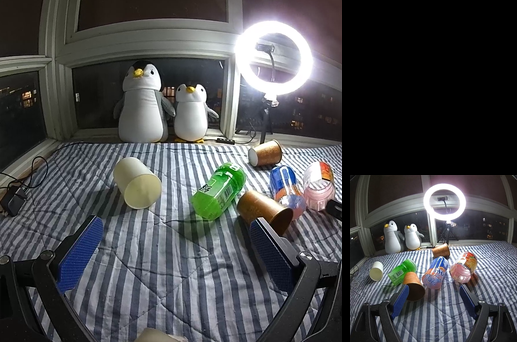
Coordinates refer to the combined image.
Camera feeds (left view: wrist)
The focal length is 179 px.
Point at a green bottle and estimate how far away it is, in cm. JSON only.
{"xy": [219, 190], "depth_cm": 29.8}
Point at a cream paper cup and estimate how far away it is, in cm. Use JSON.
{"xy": [137, 187], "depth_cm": 31.2}
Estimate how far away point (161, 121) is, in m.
0.61
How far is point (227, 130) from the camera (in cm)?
71.1
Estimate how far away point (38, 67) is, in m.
0.47
